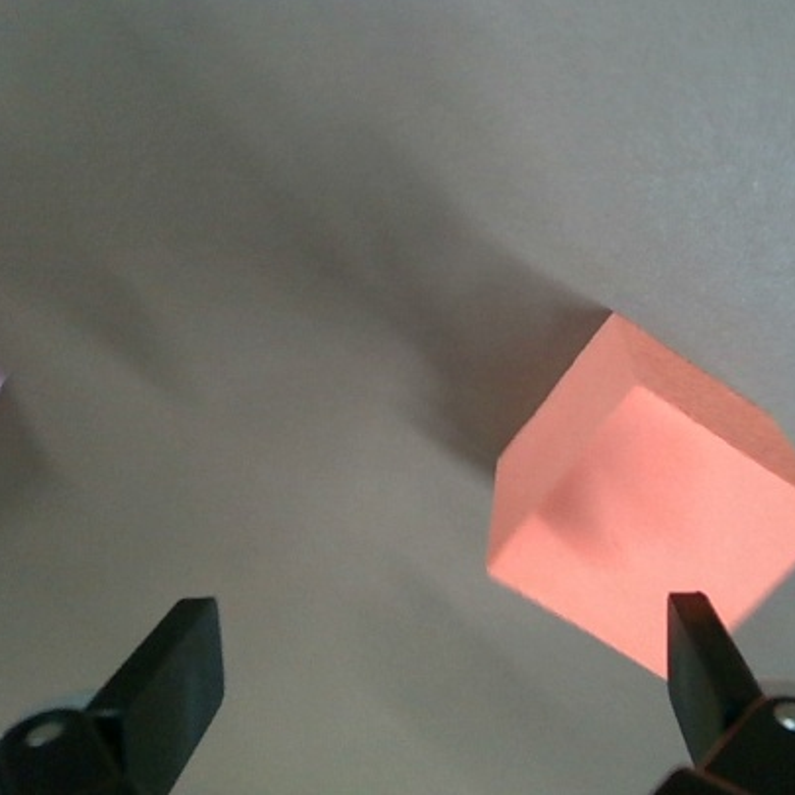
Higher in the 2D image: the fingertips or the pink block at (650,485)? the pink block at (650,485)
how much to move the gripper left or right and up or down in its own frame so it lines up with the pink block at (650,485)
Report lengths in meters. 0.046 meters to the right; 0.022 meters up
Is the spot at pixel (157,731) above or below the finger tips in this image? below
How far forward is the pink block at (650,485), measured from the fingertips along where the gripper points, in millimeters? ~12 millimeters
